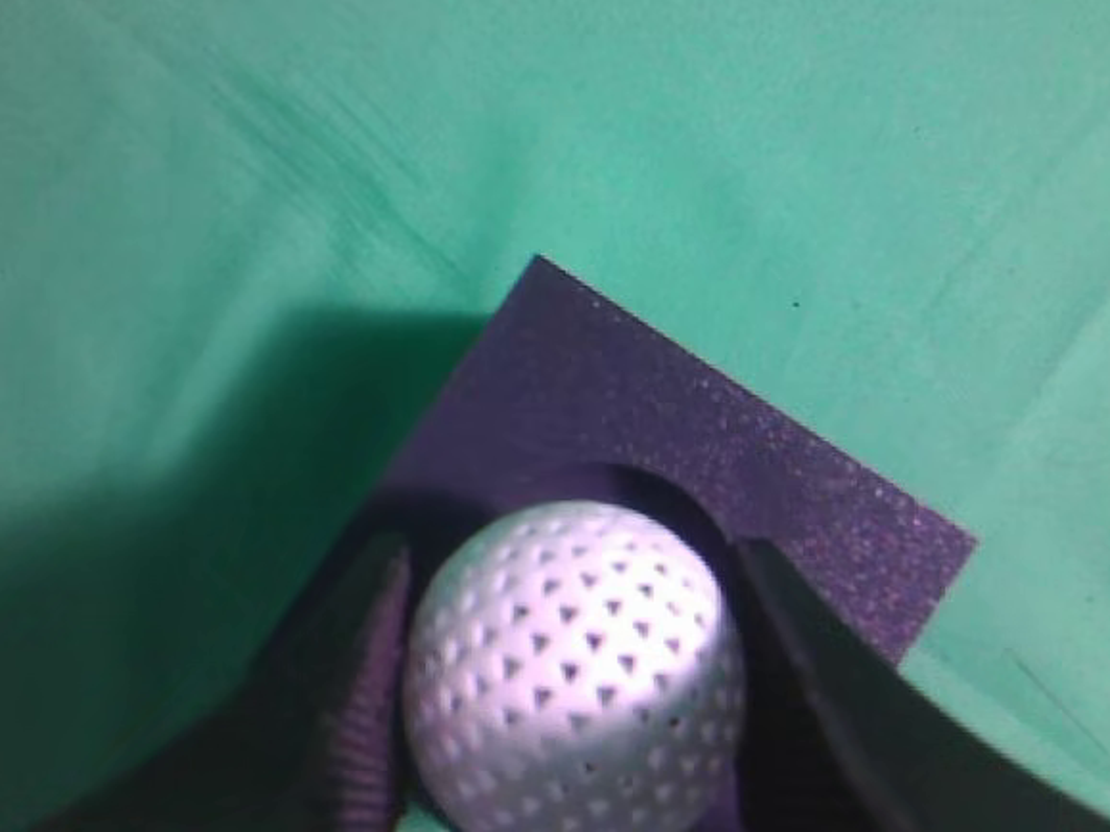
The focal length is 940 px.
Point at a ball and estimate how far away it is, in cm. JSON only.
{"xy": [576, 670], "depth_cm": 9.6}
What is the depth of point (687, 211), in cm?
24.9
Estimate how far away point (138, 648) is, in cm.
25.1
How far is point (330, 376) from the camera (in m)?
0.257
